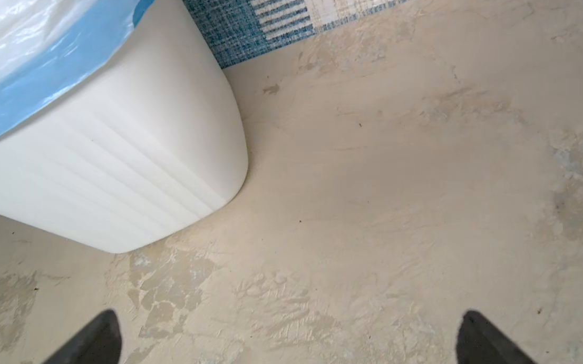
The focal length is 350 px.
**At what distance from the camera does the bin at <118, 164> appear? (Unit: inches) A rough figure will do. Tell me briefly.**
About 11 inches.

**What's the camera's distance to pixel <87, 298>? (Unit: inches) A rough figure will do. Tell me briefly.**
About 16 inches.

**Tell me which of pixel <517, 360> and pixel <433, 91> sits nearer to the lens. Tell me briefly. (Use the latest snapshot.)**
The closer one is pixel <517, 360>.

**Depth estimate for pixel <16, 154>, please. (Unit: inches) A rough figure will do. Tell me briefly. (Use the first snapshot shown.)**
Its depth is about 9 inches.

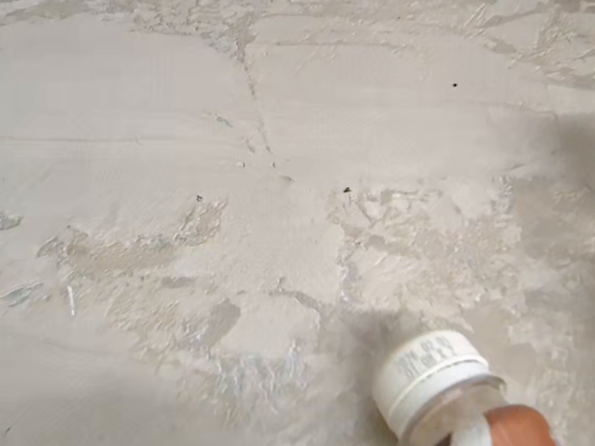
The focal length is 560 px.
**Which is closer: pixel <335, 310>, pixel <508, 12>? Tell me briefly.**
Closer: pixel <335, 310>

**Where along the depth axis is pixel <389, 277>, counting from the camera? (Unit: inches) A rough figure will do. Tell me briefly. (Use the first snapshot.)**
Roughly 12 inches.

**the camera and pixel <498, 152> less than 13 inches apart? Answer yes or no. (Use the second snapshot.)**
yes

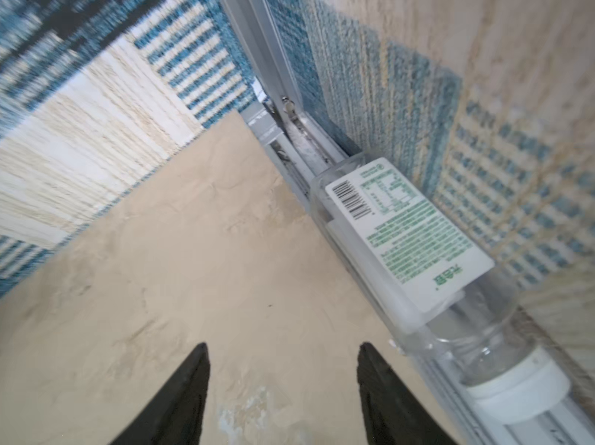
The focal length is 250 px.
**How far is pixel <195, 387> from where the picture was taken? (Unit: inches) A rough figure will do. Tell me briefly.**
3 inches from the camera.

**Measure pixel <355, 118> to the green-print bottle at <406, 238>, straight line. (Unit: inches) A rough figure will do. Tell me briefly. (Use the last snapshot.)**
roughly 4 inches

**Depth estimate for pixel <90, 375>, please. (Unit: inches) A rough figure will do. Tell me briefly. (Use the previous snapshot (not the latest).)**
Depth: 7 inches.

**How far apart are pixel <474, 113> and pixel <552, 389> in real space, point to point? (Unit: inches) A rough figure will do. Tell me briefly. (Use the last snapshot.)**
It comes to 5 inches.

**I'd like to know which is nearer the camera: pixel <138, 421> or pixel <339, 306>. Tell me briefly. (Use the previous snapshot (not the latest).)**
Pixel <138, 421> is closest.

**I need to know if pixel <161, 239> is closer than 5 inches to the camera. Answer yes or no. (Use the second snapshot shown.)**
no

